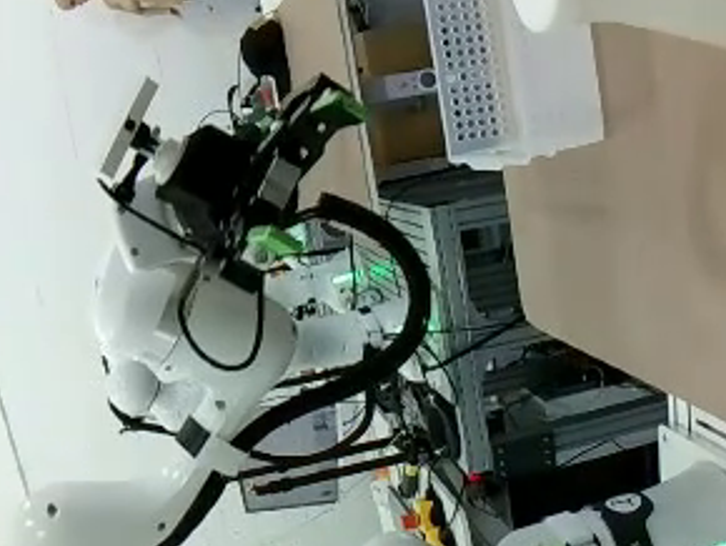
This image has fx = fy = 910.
Given the spot at column 61, row 229 and the spot at column 194, row 194, return the one closer to the camera.
A. the spot at column 194, row 194
B. the spot at column 61, row 229

A. the spot at column 194, row 194

If you measured straight from the spot at column 88, row 28 to the spot at column 48, row 249 with a ruler, what would you get?
A. 0.24 m
B. 2.40 m
C. 1.12 m
D. 0.52 m

C. 1.12 m

Find the distance between the spot at column 88, row 28 and the camera.
A. 4.31 m
B. 2.71 m

A. 4.31 m

Relative to the camera, is the spot at column 71, row 264 nearer than the spot at column 604, row 244?
A. Yes
B. No

B. No

